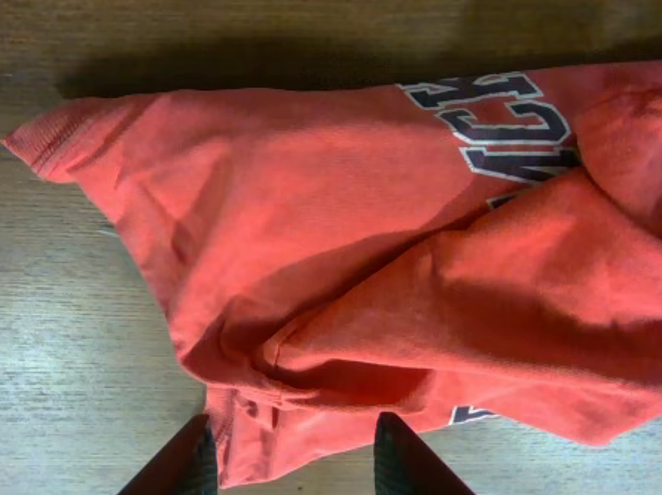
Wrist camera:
If the end effector travels 20 centimetres straight along where it's pointed, does it stop short of the red cloth at <365, 296>? True or false?
Answer: false
Sideways move to line up with the red cloth at <365, 296>, please.
Answer: right: 2.5 centimetres
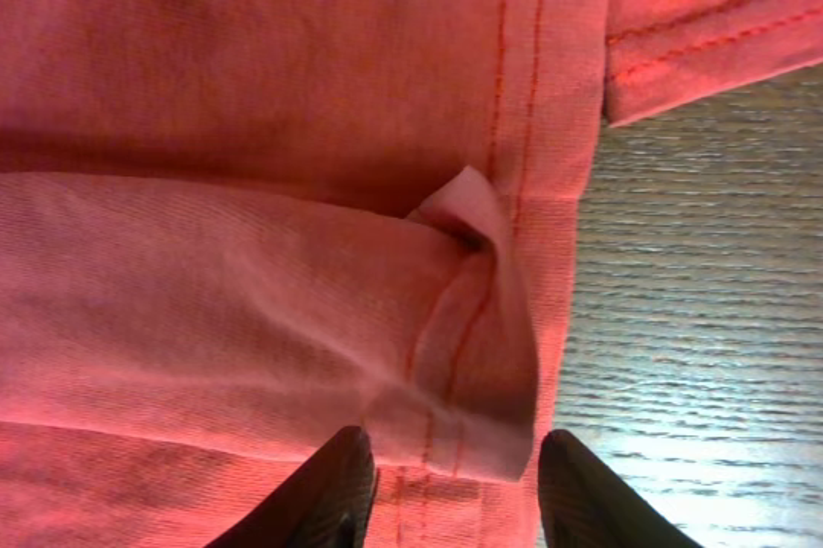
Sideways move to line up with the red cloth at <259, 274>, please.
Answer: left: 3.7 centimetres
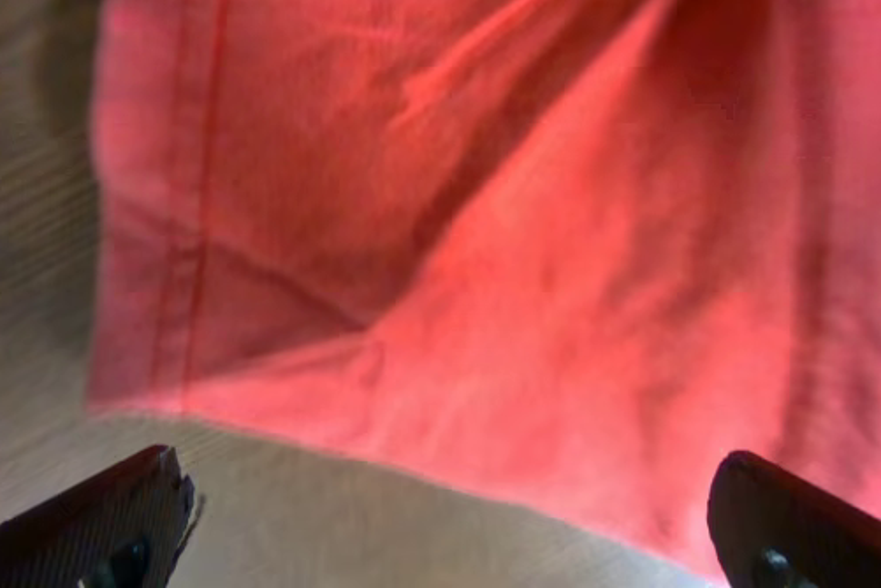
Sideways move to line up with the red cloth at <560, 217>, please.
Answer: right: 2.7 centimetres
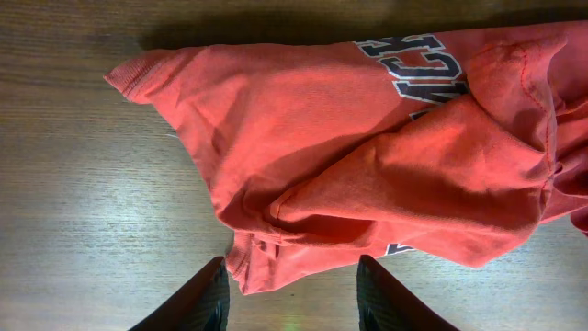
Sideways move to line up with the red cloth at <344, 175>, please.
Answer: right: 3.0 centimetres
